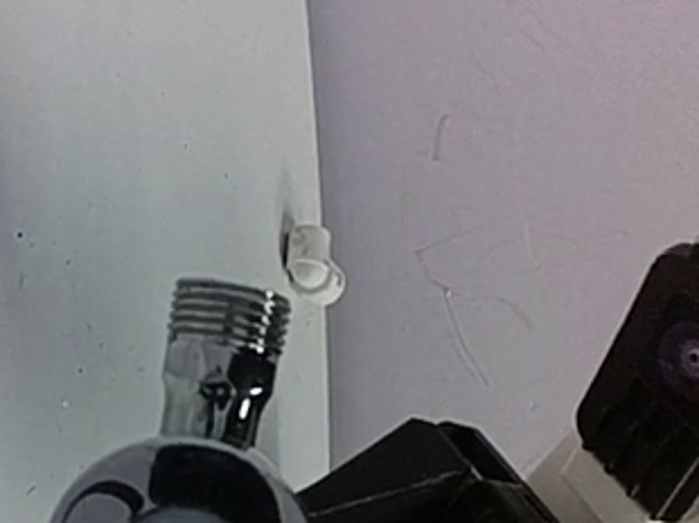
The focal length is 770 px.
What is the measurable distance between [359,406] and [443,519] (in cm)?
56.8

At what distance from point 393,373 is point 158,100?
395 mm

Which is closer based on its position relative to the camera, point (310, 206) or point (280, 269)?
point (280, 269)

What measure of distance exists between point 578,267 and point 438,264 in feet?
0.429

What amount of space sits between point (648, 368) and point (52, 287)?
26.2cm

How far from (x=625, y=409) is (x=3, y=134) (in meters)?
0.262

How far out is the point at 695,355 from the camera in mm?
140

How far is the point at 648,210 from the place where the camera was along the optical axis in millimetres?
667

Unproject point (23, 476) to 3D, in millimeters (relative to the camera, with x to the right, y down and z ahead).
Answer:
(-137, 91, 295)

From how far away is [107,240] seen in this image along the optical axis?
0.369 meters

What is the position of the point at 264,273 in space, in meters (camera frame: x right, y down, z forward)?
(-0.063, 0.009, 0.572)

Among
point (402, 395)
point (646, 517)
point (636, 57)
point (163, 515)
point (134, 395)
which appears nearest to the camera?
point (163, 515)

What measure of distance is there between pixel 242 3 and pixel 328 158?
0.217m

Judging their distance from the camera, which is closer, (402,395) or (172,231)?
(172,231)

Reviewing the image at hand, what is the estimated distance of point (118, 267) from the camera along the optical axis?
37.7cm

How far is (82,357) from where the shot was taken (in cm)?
34.3

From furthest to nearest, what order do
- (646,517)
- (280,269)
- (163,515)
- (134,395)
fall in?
(280,269) → (134,395) → (646,517) → (163,515)

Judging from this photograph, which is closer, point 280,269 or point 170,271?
point 170,271

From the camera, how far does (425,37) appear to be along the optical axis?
71.4cm

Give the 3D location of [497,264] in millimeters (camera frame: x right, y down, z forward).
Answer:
(137, 2, 706)

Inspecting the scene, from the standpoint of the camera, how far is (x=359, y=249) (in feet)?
2.416

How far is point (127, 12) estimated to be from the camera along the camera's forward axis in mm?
396

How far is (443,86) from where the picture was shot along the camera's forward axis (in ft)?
2.335
